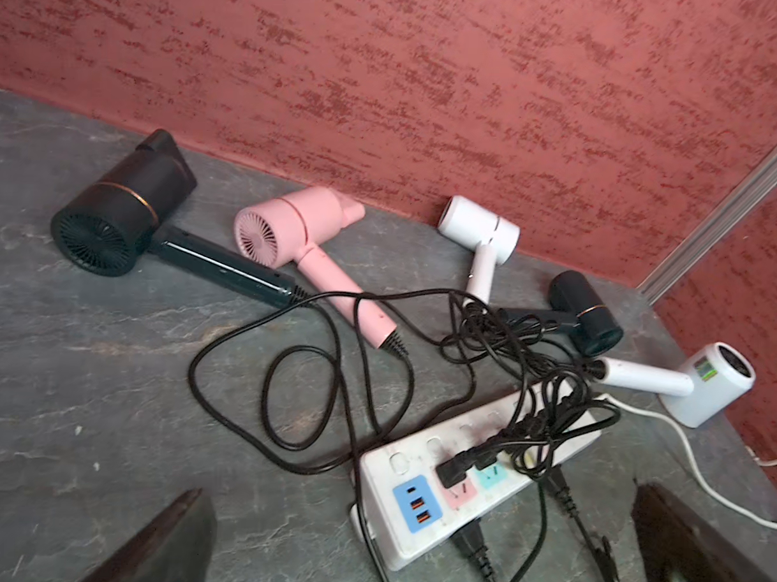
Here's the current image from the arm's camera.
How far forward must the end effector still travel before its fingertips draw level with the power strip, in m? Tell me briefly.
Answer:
0.155 m or so.
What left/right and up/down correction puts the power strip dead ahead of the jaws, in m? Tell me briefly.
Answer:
Correction is 0.005 m left and 0.225 m down.
